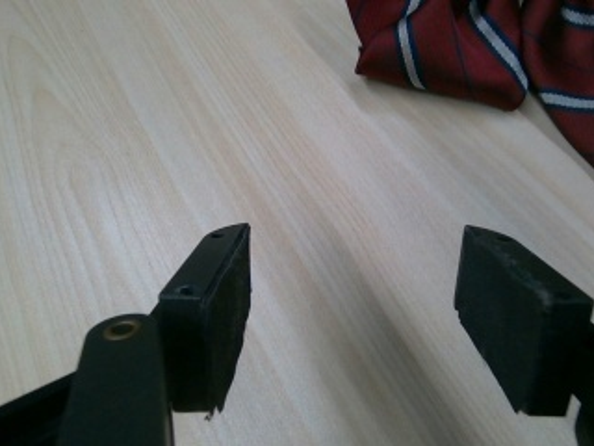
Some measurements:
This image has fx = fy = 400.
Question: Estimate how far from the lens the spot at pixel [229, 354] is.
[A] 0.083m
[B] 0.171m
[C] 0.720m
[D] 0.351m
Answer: A

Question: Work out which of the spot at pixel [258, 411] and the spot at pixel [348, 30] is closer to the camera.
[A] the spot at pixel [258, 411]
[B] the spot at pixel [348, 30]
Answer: A

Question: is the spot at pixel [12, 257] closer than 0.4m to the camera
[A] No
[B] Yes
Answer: B

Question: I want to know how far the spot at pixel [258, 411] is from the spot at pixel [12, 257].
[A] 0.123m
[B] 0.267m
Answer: A

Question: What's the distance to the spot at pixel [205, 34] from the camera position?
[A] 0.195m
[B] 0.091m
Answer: A

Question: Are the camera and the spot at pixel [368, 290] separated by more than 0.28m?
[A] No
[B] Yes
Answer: A

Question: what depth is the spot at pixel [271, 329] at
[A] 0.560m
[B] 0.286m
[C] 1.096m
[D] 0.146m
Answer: D

